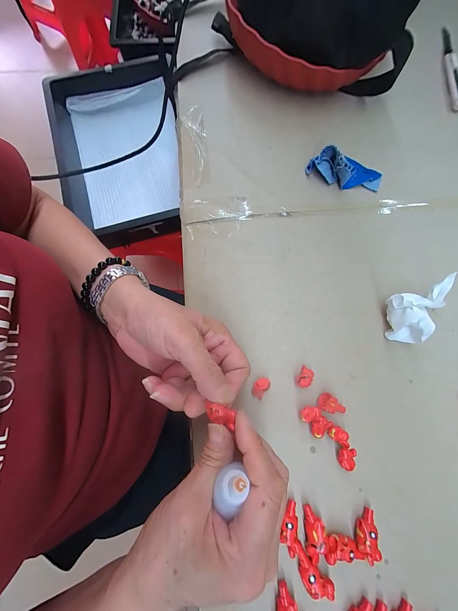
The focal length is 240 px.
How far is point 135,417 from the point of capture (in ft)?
0.902

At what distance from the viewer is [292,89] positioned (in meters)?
0.328

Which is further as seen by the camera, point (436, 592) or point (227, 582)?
point (436, 592)

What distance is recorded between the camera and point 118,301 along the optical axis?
206mm

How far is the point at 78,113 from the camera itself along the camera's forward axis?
60.2cm

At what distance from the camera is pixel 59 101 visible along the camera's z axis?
578mm

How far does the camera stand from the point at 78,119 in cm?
60.8

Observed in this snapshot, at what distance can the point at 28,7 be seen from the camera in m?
1.168

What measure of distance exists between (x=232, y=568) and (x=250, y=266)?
23.4cm

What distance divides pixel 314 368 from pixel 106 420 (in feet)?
0.720

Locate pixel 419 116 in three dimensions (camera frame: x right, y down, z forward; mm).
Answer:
(261, -258, 322)

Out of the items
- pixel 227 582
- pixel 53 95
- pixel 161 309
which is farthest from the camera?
pixel 53 95

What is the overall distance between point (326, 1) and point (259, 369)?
0.453 m

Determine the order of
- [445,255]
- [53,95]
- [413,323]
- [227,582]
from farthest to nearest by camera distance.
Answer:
[53,95]
[445,255]
[413,323]
[227,582]

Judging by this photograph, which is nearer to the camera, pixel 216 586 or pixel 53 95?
pixel 216 586

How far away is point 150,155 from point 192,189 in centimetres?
38.2

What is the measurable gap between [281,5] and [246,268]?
14.12 inches

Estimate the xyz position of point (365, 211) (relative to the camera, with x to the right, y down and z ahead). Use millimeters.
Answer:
(169, -116, 291)

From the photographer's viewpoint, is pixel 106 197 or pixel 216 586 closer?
pixel 216 586

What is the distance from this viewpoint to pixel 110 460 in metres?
0.249

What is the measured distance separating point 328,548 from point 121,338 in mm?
252

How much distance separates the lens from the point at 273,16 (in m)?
0.344

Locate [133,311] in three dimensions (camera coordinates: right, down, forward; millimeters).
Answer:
(-77, 5, 189)
